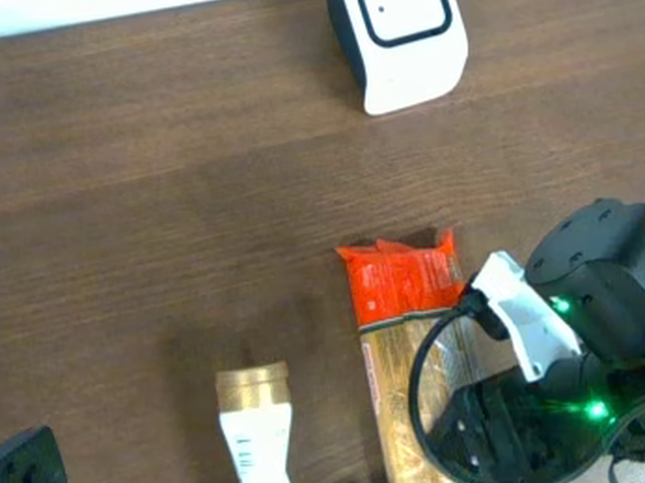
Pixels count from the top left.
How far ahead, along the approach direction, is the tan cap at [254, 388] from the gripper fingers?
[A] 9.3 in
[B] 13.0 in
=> [A] 9.3 in
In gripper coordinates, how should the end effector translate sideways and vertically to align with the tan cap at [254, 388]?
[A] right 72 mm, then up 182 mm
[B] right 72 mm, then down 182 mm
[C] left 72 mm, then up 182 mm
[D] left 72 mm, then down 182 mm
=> [D] left 72 mm, then down 182 mm
